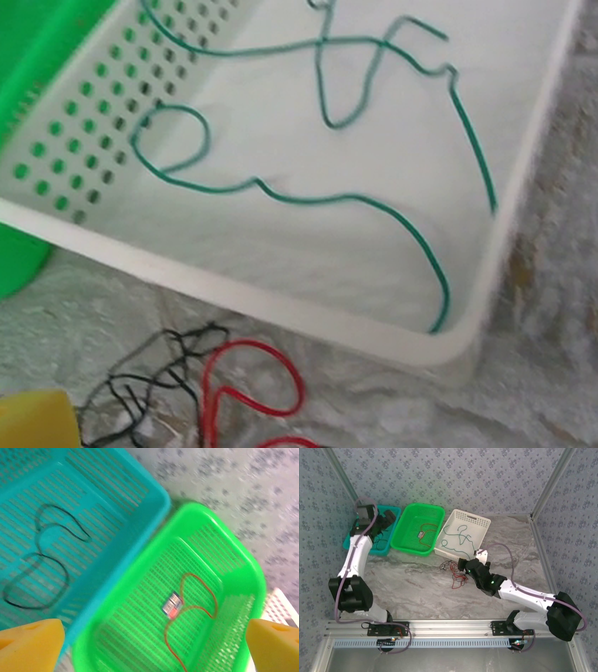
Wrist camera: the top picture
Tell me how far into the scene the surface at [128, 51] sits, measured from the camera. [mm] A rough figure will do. roughly 338 mm
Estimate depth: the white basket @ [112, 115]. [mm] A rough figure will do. roughly 337 mm
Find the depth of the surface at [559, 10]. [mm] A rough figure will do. roughly 320 mm
